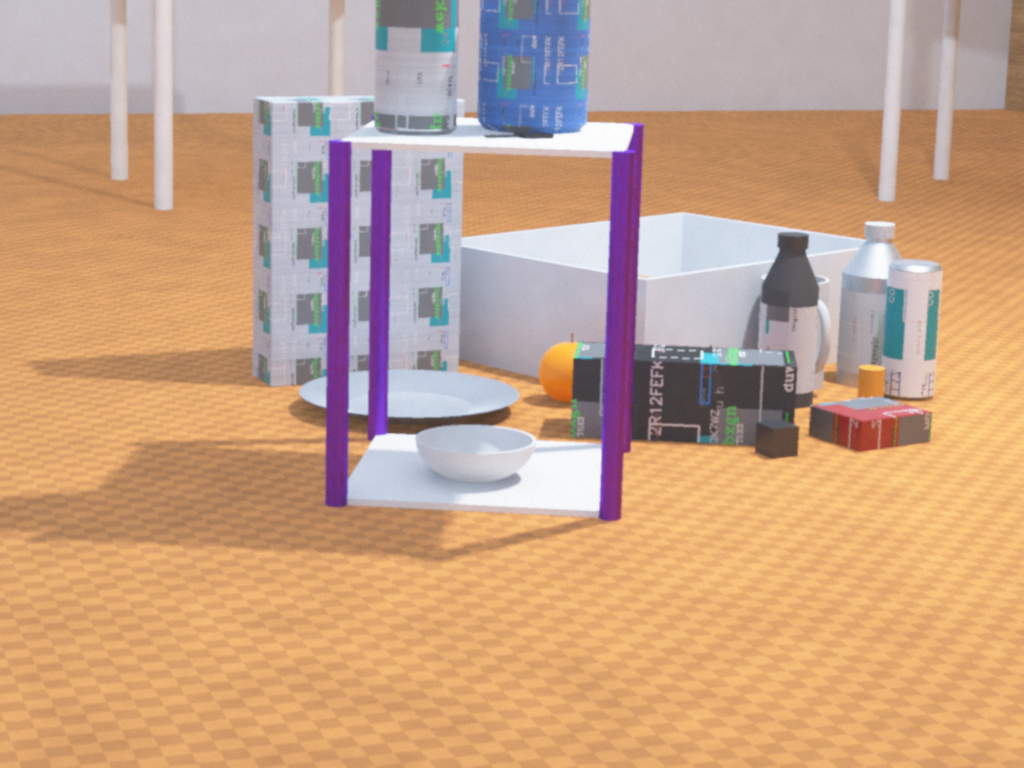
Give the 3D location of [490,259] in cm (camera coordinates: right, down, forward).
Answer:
(-2.2, -12.8, 223.6)

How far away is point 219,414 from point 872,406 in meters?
0.600

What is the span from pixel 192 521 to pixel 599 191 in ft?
7.040

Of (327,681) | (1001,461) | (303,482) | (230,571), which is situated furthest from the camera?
(1001,461)

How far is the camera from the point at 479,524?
167.2 cm

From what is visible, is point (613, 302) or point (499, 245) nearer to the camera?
point (613, 302)

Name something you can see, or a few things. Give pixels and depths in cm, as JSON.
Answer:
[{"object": "bowl", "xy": [475, 439], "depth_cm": 183.2}, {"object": "cylinder", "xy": [870, 381], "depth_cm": 212.1}]

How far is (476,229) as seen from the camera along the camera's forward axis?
10.609 feet

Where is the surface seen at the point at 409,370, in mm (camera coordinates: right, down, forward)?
(-101, -13, 2144)

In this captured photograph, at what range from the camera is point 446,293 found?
86.20 inches

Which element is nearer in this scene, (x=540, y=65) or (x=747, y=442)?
(x=540, y=65)

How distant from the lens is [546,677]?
4.396 ft

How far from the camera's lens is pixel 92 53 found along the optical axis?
15.807ft

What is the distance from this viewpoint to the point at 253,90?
4.960 metres

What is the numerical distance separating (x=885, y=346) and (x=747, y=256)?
0.380 metres

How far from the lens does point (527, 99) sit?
173.6cm

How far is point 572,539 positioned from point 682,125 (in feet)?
11.190

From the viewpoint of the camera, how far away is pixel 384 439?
1.909 m
